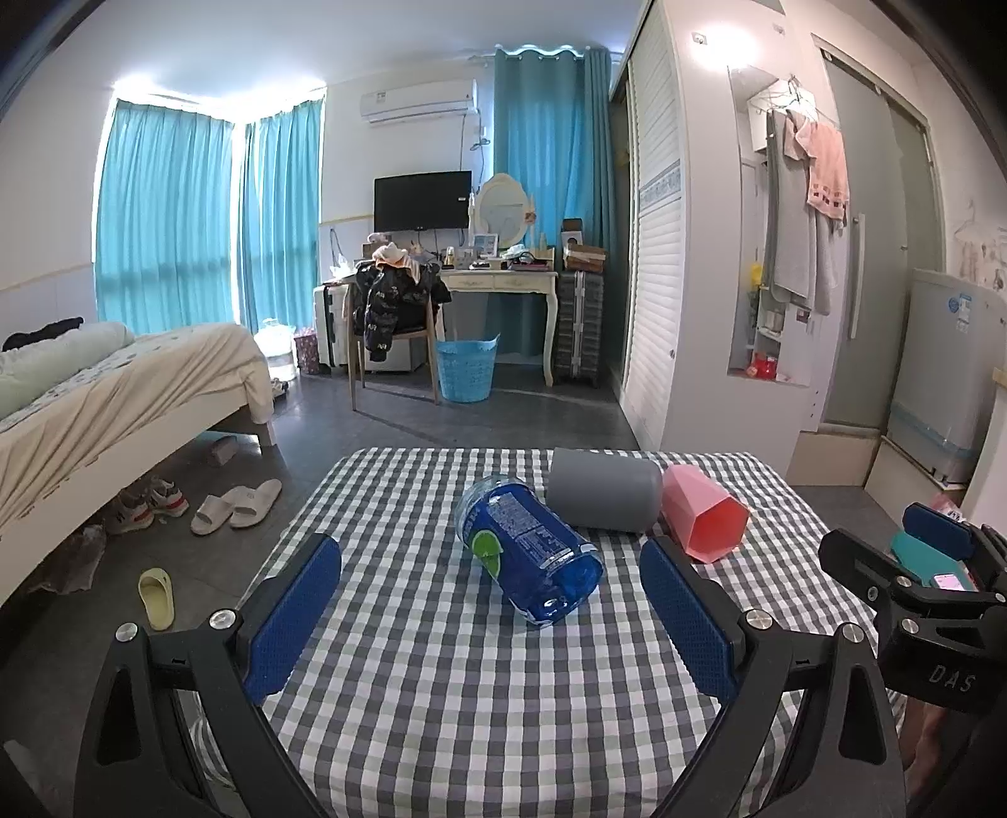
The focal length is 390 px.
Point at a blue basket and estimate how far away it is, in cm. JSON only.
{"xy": [466, 372], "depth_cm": 203.5}
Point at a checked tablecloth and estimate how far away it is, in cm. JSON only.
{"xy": [441, 693], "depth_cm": 19.6}
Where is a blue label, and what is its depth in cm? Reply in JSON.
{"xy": [529, 554], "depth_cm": 23.6}
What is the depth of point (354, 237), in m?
2.610
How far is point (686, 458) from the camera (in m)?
0.458
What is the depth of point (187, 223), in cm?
208.9
